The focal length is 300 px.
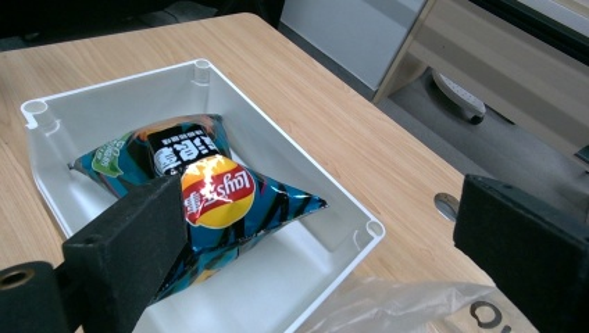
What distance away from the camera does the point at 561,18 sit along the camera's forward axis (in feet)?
3.300

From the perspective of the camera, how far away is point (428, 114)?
1.686 m

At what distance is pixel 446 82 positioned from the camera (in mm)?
1729

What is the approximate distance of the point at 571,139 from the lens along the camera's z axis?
3.718 feet

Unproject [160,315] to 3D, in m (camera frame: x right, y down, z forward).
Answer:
(-0.115, 0.129, 0.258)

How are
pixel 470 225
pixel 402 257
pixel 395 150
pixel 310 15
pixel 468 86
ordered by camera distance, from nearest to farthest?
pixel 470 225 < pixel 402 257 < pixel 395 150 < pixel 468 86 < pixel 310 15

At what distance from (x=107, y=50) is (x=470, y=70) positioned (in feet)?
4.298

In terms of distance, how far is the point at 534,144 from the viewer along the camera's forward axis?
70.15 inches

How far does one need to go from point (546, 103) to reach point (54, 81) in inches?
57.77

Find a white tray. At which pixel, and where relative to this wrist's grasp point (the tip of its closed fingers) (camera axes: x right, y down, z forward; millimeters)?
(104, 89), offset (-199, -84, 189)

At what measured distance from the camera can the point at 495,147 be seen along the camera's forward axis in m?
1.650

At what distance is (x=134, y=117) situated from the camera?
0.347m

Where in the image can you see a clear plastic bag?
[410,305]

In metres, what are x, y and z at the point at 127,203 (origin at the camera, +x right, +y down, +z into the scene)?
(-0.042, 0.009, 0.075)

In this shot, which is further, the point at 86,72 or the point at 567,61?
the point at 567,61

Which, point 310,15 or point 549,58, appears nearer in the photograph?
point 549,58

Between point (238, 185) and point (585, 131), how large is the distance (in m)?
1.407

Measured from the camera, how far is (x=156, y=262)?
77 millimetres

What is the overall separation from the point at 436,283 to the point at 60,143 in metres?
0.376
